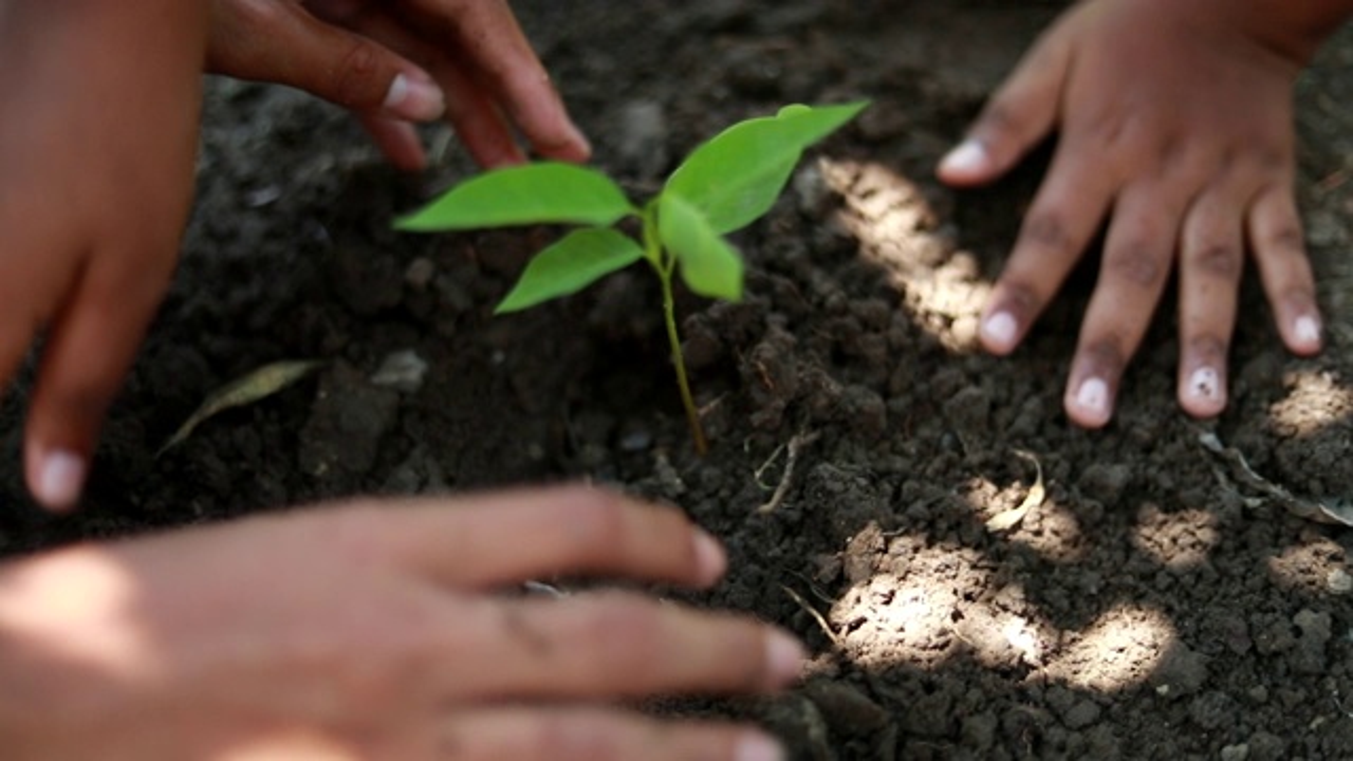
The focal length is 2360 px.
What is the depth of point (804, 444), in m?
0.669
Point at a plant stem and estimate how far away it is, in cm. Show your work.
Pixel: (671, 322)
Edge pixels: (647, 210), (700, 455)
Apparent size = √((700 - 647)² + (455 - 210)²) = 251 px
Real size ≈ 6.5 cm
Distance = focal length · real size / apparent size = 2360 · 6.5 / 251 = 61.1 cm
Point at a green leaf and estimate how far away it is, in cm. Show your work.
Pixel: (525, 199)
Edge pixels: (396, 220), (622, 191)
Apparent size = √((622 - 396)² + (220 - 191)²) = 228 px
Real size ≈ 5.3 cm
Distance = focal length · real size / apparent size = 2360 · 5.3 / 228 = 54.9 cm
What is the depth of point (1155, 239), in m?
0.710
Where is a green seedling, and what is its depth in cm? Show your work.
Pixel: (662, 220)
Edge pixels: (400, 229), (861, 106)
Apparent size = √((861 - 400)² + (229 - 106)²) = 477 px
Real size ≈ 11.7 cm
Distance = focal length · real size / apparent size = 2360 · 11.7 / 477 = 57.9 cm
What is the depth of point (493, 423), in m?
0.697
